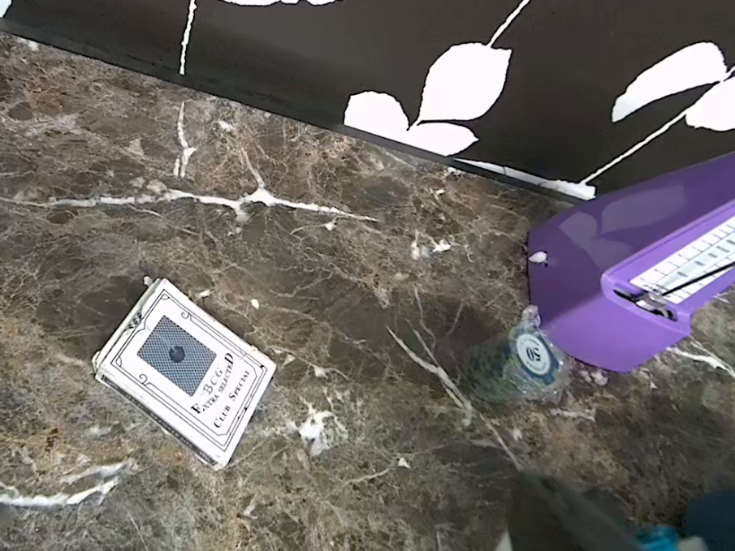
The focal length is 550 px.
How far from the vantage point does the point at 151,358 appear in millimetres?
310

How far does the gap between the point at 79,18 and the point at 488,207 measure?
400 millimetres

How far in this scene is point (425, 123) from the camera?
21.42 inches

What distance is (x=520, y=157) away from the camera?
597 millimetres

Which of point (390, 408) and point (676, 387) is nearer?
point (390, 408)

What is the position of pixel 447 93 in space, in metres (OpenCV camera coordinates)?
(0.071, -0.158, 0.513)

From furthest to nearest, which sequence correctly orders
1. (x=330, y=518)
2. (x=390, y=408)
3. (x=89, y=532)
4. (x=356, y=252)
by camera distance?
(x=356, y=252)
(x=390, y=408)
(x=330, y=518)
(x=89, y=532)

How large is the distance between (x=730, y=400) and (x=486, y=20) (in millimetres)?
386

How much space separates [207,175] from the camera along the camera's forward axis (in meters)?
0.402

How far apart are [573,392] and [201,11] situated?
41.3 cm

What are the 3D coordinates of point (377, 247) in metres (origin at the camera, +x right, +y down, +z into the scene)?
(0.005, -0.023, 0.458)

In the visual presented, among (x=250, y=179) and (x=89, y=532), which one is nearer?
(x=89, y=532)

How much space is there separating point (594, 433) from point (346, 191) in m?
0.255

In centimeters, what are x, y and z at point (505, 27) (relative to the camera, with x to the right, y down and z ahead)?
(10.9, -19.0, 45.5)

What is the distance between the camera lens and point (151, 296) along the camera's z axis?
323 mm

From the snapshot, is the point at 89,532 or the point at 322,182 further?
the point at 322,182

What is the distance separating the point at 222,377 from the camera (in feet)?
1.079

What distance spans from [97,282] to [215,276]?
0.265 ft

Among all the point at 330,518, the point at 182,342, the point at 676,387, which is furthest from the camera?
the point at 676,387

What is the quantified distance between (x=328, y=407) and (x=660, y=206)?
0.279 metres

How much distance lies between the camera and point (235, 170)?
41.7 centimetres

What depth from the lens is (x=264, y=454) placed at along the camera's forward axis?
0.344 meters

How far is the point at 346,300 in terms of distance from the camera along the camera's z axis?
0.421 meters
